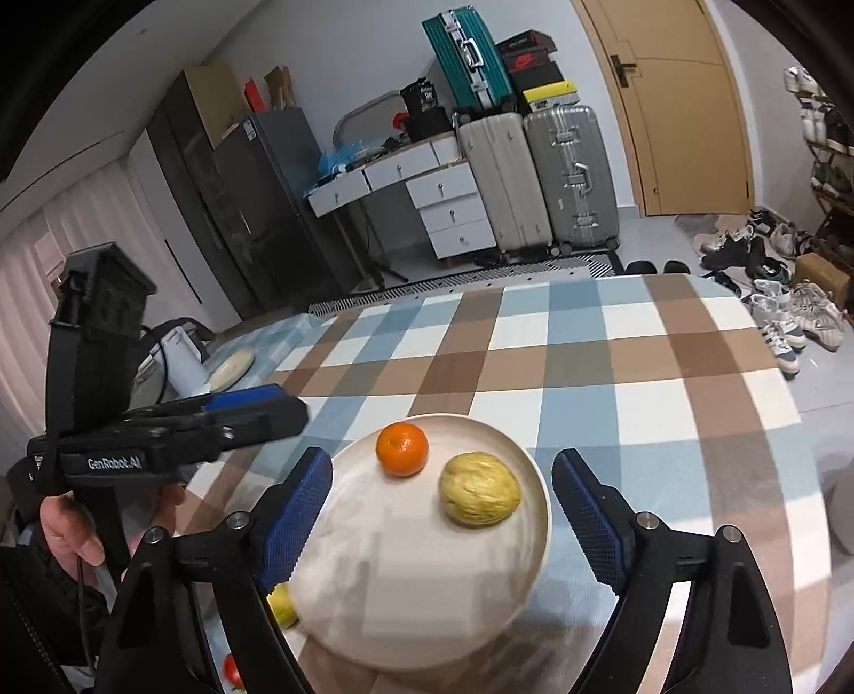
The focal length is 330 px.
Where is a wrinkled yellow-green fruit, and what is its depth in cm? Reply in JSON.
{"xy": [479, 498], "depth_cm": 21.5}
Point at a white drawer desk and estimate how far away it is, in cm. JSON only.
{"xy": [427, 187], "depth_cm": 177.4}
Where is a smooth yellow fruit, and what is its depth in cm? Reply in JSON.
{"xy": [283, 606], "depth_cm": 19.0}
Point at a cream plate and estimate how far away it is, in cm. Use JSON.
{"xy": [406, 598], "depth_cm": 20.4}
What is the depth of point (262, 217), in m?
2.127
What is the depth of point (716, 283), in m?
0.352
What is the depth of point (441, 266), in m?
2.266
